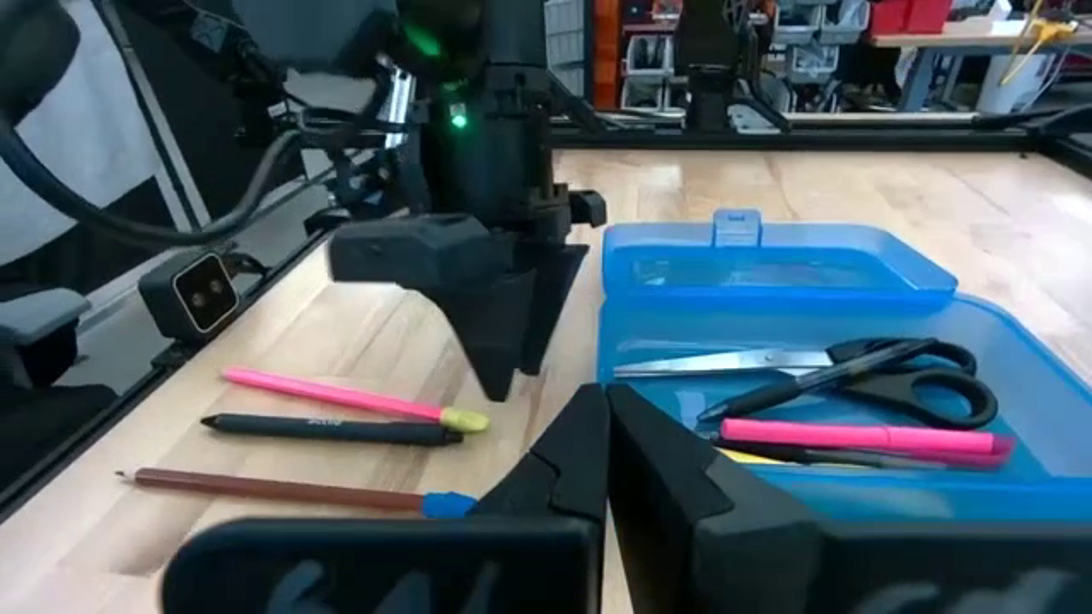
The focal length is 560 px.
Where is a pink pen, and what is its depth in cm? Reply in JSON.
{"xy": [911, 440], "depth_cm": 24.9}
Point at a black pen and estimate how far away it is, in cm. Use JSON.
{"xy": [415, 434], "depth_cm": 28.1}
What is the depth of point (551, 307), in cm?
30.3
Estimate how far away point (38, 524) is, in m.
0.250
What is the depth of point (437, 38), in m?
0.200
